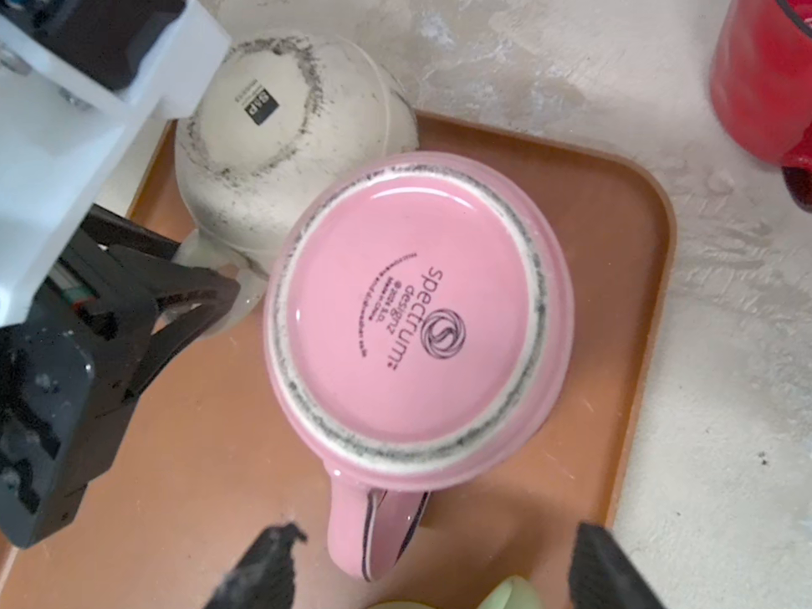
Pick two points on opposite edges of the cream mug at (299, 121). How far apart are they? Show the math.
Physical span: about 9.1 cm
Edges: (194, 227), (368, 54)
Span in pixels = sqrt((368 - 194)^2 + (227 - 54)^2) = 245 px
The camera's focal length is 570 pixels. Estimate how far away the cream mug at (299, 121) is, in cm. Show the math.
Distance from the camera = focal length * physical span / span in pixels = 570 * 9.1 / 245 = 21.2 cm
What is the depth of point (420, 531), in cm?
24.1
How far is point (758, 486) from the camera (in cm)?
22.4
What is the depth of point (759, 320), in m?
0.24
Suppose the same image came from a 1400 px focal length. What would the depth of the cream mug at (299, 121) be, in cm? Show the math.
Distance from the camera = focal length * physical span / span in pixels = 1400 * 9.1 / 245 = 52.0 cm
